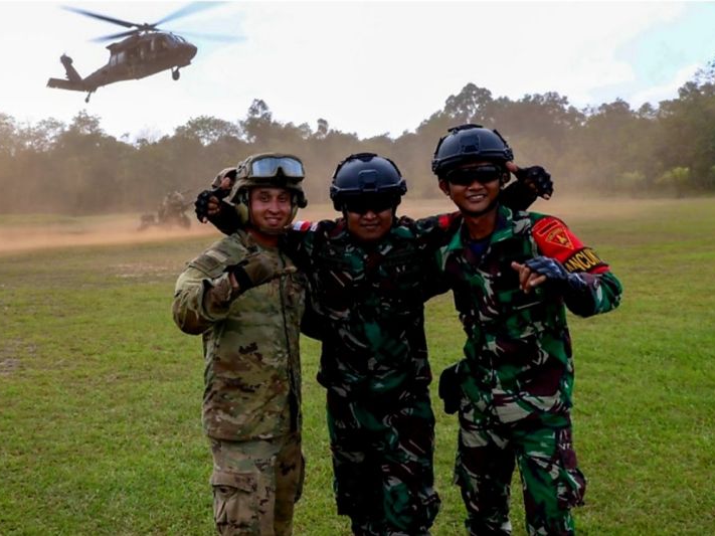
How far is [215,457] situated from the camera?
11.2 ft

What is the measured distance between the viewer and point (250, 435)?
3393 millimetres

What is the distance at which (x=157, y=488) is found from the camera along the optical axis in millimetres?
5353

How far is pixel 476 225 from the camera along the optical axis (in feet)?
11.7

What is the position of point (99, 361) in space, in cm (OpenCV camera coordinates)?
(-387, 140, 964)

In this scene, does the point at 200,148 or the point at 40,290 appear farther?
the point at 200,148

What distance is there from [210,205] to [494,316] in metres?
1.70

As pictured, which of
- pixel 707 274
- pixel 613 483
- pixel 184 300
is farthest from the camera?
pixel 707 274

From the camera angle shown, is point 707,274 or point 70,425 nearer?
point 70,425

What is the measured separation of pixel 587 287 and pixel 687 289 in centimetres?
1249

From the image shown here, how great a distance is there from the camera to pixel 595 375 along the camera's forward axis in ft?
27.2

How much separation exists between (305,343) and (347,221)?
6836 millimetres

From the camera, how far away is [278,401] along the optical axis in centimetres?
349

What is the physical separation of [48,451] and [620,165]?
75.5 m

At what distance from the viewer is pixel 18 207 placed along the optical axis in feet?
178

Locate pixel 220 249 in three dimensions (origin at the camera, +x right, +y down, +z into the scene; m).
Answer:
(-0.75, -0.10, 3.53)

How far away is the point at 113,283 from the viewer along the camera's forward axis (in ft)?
59.3

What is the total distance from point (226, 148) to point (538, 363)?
76505 mm

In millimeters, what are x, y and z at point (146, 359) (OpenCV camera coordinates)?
(-3161, 1370, 9635)

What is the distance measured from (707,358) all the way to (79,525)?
796 centimetres

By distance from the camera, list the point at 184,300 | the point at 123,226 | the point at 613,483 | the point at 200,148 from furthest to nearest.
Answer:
the point at 200,148
the point at 123,226
the point at 613,483
the point at 184,300

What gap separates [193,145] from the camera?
73.5 meters

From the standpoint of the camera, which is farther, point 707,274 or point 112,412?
point 707,274
